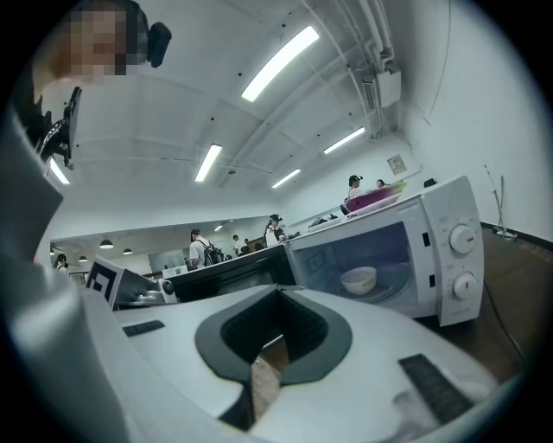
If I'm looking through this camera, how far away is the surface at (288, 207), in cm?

The surface at (288, 207) sits about 544.1 cm away.

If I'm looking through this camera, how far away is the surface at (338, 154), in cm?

The surface at (338, 154) sits about 410.1 cm away.

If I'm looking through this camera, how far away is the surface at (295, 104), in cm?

The surface at (295, 104) sits about 219.1 cm away.

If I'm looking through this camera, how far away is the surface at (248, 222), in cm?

The surface at (248, 222) sits about 529.7 cm away.

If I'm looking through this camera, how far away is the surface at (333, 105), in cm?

The surface at (333, 105) sits about 233.3 cm away.

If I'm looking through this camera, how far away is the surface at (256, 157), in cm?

The surface at (256, 157) sits about 368.3 cm away.

